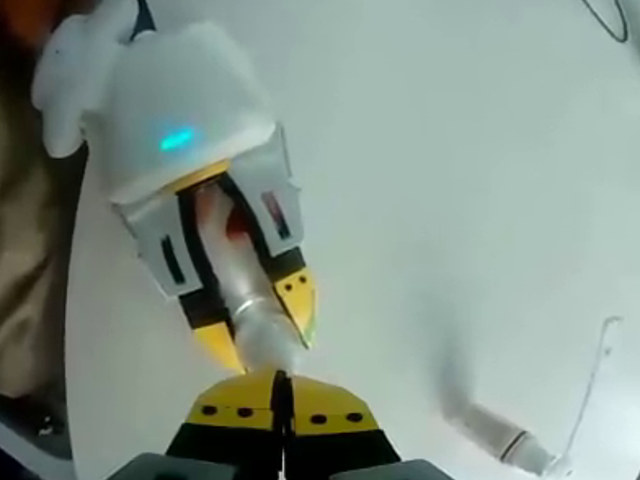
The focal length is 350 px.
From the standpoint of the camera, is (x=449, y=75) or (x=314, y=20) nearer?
(x=314, y=20)

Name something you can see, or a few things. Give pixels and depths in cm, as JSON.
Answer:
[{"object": "cover", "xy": [502, 436], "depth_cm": 19.9}]

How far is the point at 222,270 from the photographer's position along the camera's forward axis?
0.21m

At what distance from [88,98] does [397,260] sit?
216 millimetres

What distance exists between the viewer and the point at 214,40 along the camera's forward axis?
9.4 cm

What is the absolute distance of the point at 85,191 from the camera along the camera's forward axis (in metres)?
0.20

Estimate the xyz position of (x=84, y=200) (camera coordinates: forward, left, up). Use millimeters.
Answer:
(195, 159, 24)

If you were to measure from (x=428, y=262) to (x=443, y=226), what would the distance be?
30 mm

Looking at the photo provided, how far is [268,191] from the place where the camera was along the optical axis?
0.17 meters

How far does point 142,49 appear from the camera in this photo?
0.284 ft

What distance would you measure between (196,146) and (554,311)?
0.36 metres

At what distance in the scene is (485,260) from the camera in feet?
0.88

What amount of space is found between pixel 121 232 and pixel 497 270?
29.3 cm

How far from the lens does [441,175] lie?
0.26 meters

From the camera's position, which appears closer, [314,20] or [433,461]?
[314,20]

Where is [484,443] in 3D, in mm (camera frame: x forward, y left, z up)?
(210, -127, -157)

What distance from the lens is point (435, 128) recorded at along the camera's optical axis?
0.841ft

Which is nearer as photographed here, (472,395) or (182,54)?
(182,54)
